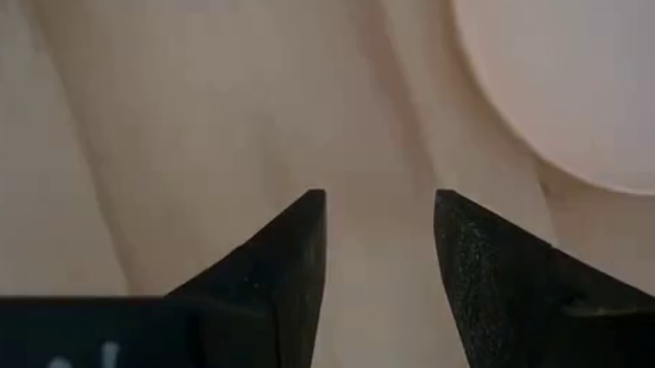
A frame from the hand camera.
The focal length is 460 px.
[request] What is the depth gap between the gripper fingertips and the cream-pink plate at x=626, y=19, along the approach direction only?
A. 266 millimeters
B. 561 millimeters
C. 1180 millimeters
D. 126 millimeters
[reply] D
[request] Is the cream-pink plate at x=626, y=19 positioned to the left or right of the gripper in this frame?
A. right
B. left
[reply] A
[request] In the camera on the hand, the cream-pink plate at x=626, y=19 is how much up or down from the gripper center line?
A. 34 millimeters up
B. 34 millimeters down
[reply] A
